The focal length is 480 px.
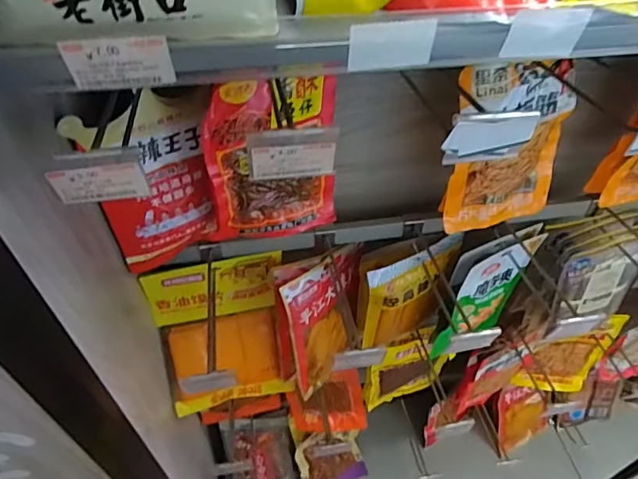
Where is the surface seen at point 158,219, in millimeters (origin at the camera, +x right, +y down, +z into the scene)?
(-195, -24, 587)

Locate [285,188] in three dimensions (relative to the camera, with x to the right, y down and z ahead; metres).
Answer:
(-0.042, -0.063, 0.597)

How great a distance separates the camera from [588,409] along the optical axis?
1.308 metres

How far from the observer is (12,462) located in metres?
0.462

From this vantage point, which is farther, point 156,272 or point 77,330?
point 156,272

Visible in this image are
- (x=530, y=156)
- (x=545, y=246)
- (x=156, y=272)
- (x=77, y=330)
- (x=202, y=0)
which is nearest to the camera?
(x=202, y=0)

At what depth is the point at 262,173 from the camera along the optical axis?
330 mm

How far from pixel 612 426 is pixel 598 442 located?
61 mm

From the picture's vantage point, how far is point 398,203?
0.724m

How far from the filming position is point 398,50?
0.294 metres

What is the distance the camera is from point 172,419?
802mm

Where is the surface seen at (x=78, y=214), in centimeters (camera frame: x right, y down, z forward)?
(-23.2, -2.4, 46.7)

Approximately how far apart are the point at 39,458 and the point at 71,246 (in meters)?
0.216

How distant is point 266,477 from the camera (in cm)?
116.6

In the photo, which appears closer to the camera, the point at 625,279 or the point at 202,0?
the point at 202,0

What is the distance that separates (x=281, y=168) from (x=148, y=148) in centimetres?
26.1

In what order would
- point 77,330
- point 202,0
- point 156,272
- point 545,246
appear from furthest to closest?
point 545,246 → point 156,272 → point 77,330 → point 202,0

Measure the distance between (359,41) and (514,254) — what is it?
55.1cm

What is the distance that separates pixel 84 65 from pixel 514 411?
1.295 m

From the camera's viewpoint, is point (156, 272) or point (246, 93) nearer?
point (246, 93)

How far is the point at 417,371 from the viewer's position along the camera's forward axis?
3.417ft

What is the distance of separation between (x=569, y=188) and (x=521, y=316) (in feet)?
0.896

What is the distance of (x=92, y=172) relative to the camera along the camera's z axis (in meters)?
0.301
